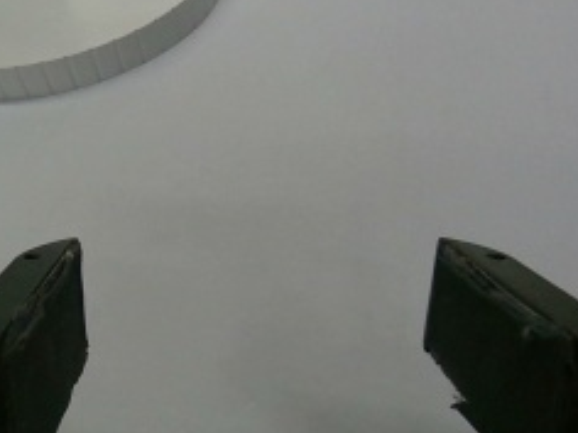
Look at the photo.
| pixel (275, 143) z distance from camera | 191 mm |
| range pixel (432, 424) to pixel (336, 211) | 69 mm |
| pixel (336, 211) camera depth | 172 mm |
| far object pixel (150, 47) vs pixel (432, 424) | pixel (150, 47) |
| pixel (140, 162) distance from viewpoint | 186 mm |
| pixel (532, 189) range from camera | 179 mm |
